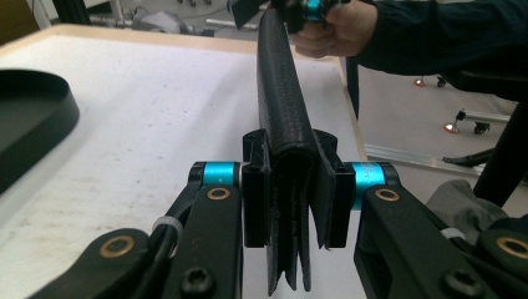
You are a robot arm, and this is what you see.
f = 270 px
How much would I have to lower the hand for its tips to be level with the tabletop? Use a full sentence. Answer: To bring its tips level with the tabletop, the hand must descend 98 mm.
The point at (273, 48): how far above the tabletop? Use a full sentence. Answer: The point at (273, 48) is 113 mm above the tabletop.
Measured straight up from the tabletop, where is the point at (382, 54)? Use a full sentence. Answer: The point at (382, 54) is 53 mm above the tabletop.
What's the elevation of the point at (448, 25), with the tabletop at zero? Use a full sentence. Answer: Measured up from the tabletop, the point at (448, 25) is at 94 mm.
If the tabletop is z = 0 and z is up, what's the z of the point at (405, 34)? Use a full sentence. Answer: The point at (405, 34) is 80 mm above the tabletop.
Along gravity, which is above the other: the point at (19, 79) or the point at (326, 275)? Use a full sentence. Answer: Of the point at (19, 79) and the point at (326, 275), the point at (19, 79) is higher.
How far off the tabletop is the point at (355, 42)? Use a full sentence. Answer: Measured up from the tabletop, the point at (355, 42) is at 66 mm.
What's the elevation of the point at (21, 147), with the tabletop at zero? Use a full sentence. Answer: The point at (21, 147) is 24 mm above the tabletop.
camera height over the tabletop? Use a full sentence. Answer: The lens's height over the tabletop is 177 mm.
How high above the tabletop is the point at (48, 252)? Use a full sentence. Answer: The point at (48, 252) is 0 mm above the tabletop.
